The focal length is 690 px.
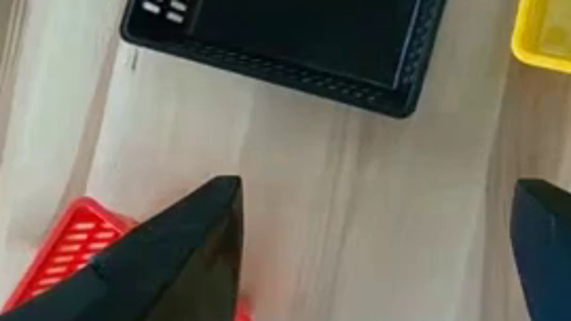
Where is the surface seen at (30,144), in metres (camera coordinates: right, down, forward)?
(-0.154, -0.010, 0.426)

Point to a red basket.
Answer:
[81, 260]

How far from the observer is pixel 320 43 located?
0.380 meters

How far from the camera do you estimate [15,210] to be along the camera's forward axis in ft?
1.408

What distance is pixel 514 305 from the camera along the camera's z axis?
0.363 meters

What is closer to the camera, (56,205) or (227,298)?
(227,298)

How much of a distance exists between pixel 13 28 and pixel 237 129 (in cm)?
15.8

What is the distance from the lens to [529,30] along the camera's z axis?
1.038ft

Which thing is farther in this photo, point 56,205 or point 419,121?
point 56,205

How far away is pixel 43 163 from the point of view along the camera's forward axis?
1.392 ft

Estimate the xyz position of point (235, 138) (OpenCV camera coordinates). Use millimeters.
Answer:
(-28, -13, 396)

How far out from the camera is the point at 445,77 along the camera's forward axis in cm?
36.8

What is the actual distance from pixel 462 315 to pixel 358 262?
0.062 meters

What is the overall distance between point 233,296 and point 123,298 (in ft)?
0.114

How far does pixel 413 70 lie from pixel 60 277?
0.221 m

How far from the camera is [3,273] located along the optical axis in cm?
43.2

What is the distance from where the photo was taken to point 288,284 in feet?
1.284

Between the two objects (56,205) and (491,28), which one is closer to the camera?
(491,28)
